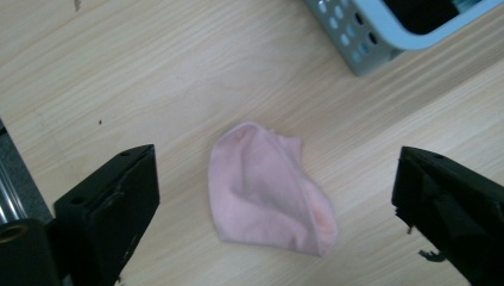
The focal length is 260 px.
The pink cloth is approximately 10 centimeters in width.
Measured from the camera, the pink cloth is 19 centimeters away.
